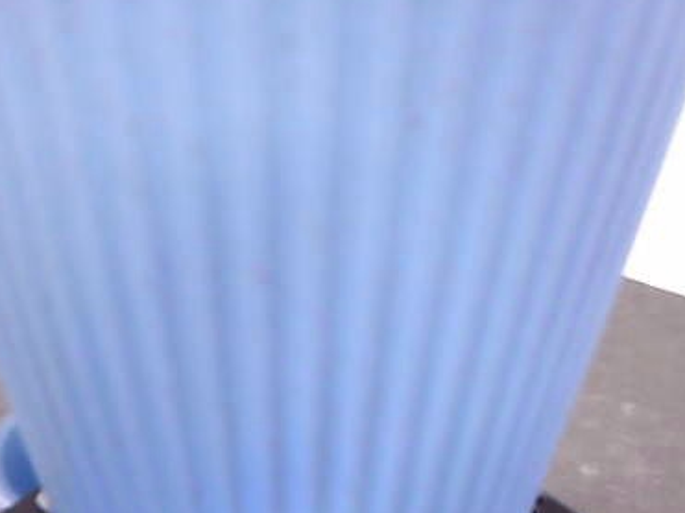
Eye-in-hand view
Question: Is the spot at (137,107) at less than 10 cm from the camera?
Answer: Yes.

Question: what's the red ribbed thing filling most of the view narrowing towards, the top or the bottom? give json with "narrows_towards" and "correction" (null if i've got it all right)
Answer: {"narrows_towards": "bottom", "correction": "the ribbed thing is blue, not red"}

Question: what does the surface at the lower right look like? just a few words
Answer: a plain greyish-brown surface

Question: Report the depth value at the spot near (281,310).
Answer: 5.8 cm.

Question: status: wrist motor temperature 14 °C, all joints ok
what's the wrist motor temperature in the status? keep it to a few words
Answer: 14 °c

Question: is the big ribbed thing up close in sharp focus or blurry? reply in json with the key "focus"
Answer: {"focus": "blurry"}

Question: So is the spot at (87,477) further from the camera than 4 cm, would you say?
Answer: Yes.

